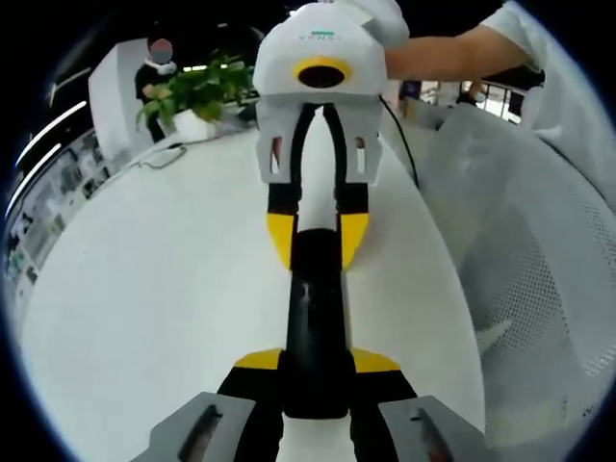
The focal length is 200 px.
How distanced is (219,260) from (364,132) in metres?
0.166

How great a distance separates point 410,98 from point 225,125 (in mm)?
4221

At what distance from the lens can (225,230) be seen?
0.207 metres

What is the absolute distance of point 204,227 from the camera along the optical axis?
8.38 inches

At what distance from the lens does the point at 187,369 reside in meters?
0.107

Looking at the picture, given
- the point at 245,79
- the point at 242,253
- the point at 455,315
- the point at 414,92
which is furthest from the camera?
the point at 414,92

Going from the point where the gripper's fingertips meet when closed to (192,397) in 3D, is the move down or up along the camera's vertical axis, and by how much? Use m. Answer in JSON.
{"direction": "down", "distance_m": 0.054}

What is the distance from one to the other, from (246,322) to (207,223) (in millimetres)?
142

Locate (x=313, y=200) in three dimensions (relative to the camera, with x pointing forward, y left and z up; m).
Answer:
(0.240, 0.007, 0.057)

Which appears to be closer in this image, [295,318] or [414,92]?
[295,318]

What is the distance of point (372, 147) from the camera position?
0.131 m

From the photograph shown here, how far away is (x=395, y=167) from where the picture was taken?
0.308m

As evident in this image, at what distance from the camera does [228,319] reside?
0.456 ft

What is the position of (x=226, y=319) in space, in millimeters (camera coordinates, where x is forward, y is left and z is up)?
(139, 71, -54)

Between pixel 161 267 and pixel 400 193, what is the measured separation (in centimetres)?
30.6

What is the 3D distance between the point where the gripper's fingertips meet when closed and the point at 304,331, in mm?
8

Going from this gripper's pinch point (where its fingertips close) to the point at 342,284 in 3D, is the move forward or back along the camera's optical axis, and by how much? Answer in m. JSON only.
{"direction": "forward", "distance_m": 0.035}

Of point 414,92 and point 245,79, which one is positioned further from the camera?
point 414,92

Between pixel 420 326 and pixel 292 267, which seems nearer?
pixel 420 326

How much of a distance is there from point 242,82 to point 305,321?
67.2cm

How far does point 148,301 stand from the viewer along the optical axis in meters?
0.143

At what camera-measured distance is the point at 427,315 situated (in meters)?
0.136

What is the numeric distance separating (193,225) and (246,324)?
0.155 metres

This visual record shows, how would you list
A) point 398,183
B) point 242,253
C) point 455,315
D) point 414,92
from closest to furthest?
point 455,315 < point 242,253 < point 398,183 < point 414,92

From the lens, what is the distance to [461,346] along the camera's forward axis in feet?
0.374

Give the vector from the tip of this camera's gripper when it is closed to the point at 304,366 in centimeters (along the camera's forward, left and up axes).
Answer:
(-2.7, 0.5, -1.3)

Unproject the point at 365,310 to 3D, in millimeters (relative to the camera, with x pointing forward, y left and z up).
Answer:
(143, -34, -46)
